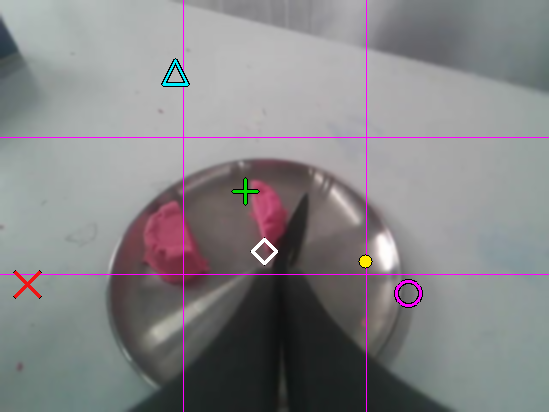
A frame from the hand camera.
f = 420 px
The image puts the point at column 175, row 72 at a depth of 63.1 centimeters.
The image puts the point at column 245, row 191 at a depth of 44.8 centimeters.
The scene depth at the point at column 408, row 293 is 37.1 centimeters.
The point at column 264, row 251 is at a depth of 39.8 centimeters.
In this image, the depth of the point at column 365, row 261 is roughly 38.4 centimeters.
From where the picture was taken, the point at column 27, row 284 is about 38.9 centimeters away.
